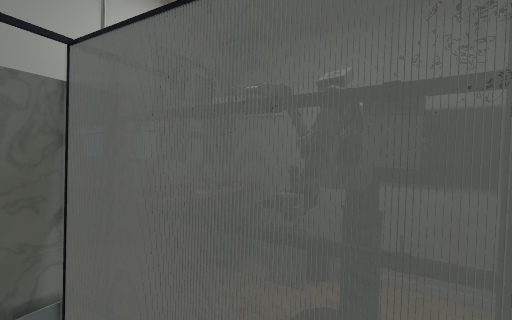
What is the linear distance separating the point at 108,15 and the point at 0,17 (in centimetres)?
158.7

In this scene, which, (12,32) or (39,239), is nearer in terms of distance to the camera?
(39,239)

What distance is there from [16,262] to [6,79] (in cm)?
48.9

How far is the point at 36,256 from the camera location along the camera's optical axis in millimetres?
743

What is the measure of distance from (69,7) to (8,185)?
5.279 ft

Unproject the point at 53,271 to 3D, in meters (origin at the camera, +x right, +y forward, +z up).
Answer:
(-0.619, 0.785, -0.341)

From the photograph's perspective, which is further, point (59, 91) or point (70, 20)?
point (70, 20)

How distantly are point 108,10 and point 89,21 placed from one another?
0.638ft

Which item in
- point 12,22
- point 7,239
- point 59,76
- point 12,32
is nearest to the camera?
point 12,22

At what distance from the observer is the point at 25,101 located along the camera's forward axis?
0.68 meters

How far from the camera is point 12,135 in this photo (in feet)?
2.19

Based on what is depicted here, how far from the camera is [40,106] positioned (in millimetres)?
713

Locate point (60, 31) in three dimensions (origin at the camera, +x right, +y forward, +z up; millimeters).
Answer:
(-1271, 1668, 835)

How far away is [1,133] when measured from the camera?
65.0 centimetres

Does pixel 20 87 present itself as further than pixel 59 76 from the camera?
No

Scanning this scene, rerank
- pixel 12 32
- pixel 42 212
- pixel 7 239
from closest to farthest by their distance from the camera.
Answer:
pixel 7 239, pixel 42 212, pixel 12 32

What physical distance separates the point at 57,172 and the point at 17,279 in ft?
1.00

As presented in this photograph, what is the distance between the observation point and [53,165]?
75.5cm

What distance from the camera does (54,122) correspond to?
2.445 feet

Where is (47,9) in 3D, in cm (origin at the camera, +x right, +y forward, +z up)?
(-130.3, 160.4, 94.1)

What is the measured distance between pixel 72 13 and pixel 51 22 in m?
0.16

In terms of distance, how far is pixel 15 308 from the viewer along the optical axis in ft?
2.34

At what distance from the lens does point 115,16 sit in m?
1.98
